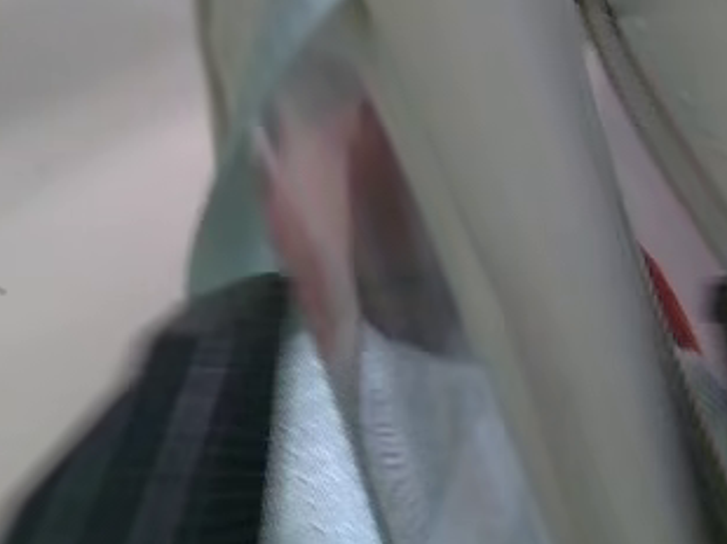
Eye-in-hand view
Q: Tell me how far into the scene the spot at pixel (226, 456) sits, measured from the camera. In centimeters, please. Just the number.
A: 7.1
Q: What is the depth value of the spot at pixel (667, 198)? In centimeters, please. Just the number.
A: 11.0
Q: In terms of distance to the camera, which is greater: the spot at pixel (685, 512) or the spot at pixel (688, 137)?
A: spot at pixel (688, 137)
